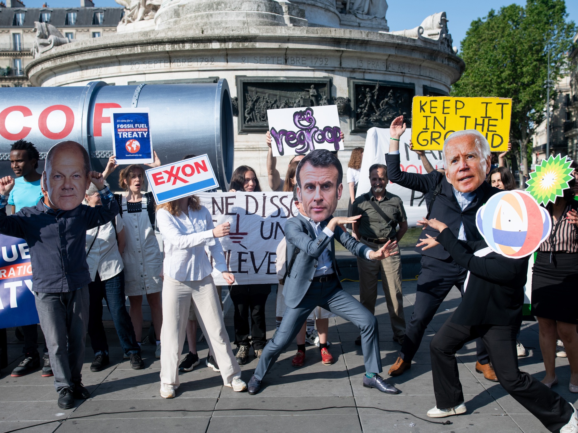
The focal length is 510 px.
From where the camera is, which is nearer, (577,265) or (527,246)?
(527,246)

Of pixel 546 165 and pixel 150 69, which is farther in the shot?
pixel 150 69

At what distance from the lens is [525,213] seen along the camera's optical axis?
3.22 meters

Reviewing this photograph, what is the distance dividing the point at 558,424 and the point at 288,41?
31.2ft

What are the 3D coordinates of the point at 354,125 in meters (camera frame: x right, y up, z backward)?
(1.50, 2.07, -11.67)

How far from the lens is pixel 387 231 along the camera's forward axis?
5.18 metres

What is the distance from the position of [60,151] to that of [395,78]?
32.7ft

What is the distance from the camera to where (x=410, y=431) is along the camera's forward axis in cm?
343

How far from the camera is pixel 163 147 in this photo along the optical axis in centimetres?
642

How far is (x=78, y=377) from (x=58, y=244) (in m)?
1.09

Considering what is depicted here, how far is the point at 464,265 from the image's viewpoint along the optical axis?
3403 mm

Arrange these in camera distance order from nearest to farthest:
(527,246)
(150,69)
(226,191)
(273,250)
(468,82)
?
(527,246) < (273,250) < (226,191) < (150,69) < (468,82)

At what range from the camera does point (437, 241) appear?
3582mm

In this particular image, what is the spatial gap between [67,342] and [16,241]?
1.28 m

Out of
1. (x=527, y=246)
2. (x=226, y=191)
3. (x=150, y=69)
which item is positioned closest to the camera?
(x=527, y=246)

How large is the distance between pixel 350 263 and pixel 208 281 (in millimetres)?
4060

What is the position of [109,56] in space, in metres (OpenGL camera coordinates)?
(-4.07, 3.62, -11.59)

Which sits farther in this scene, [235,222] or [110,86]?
[110,86]

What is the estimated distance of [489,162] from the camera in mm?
3796

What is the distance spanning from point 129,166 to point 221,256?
4.50 feet

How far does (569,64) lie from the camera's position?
56319 millimetres

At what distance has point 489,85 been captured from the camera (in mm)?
41099

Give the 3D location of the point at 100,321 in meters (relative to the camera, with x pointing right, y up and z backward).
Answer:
(-1.80, -1.00, -4.88)
